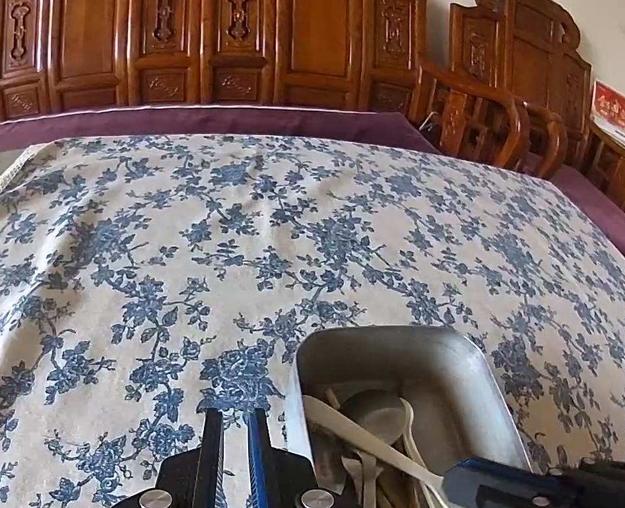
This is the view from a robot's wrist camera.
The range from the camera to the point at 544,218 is 59 cm.
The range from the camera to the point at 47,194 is 41 cm.
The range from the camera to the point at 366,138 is 101 cm.
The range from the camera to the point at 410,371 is 26 cm.
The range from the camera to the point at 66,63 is 101 cm.
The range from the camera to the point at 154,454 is 20 cm.
